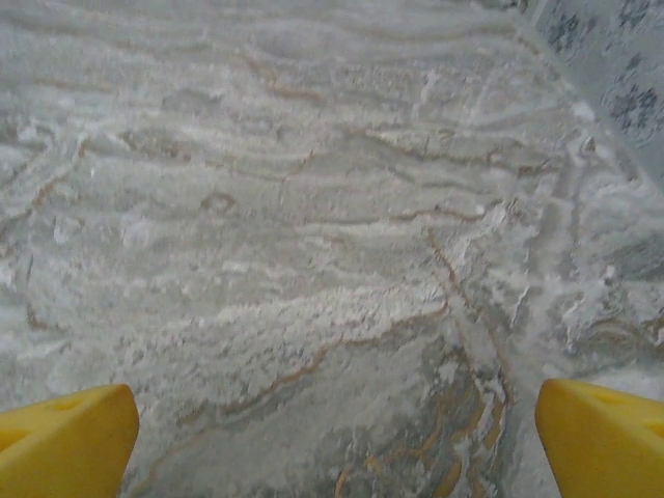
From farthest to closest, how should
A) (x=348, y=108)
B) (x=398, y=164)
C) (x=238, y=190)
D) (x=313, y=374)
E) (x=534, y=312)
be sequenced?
(x=348, y=108) → (x=398, y=164) → (x=238, y=190) → (x=534, y=312) → (x=313, y=374)

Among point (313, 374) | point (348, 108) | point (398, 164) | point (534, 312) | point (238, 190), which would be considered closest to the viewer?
point (313, 374)

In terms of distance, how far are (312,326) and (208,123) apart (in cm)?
12.7

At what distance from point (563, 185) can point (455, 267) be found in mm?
89

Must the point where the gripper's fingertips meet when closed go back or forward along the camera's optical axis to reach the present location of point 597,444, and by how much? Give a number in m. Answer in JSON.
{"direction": "back", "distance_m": 0.019}

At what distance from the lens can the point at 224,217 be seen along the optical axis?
178 millimetres

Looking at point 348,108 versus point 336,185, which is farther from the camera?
point 348,108

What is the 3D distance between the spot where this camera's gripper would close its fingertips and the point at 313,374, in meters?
0.050

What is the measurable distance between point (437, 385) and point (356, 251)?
0.063m

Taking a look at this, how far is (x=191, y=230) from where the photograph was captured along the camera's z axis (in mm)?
172

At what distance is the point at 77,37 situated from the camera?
248 millimetres

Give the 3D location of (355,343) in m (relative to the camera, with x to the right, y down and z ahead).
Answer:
(0.008, 0.035, 0.150)

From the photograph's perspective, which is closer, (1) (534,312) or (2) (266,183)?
(1) (534,312)

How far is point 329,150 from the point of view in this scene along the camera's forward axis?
210 millimetres

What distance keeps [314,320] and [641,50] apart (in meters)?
0.342

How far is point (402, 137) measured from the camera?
0.730ft

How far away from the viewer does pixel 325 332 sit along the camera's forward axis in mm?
152

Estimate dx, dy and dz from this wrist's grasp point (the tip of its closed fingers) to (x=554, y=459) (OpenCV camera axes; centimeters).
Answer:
(4.8, 1.1, -0.5)

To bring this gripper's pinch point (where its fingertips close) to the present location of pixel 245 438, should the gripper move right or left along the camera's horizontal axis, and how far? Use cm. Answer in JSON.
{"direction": "left", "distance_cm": 2.9}

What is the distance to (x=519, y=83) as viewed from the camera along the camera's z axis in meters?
0.267

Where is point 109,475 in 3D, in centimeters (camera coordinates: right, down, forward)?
(-4.7, 4.7, 8.4)

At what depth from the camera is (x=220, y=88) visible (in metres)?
0.232

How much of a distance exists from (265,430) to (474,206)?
13.8cm

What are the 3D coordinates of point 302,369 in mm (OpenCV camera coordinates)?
(-11, 42, 143)

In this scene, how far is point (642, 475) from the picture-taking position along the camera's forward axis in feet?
0.210

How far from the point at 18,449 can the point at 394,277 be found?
0.430 ft

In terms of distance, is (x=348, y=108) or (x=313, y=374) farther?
(x=348, y=108)
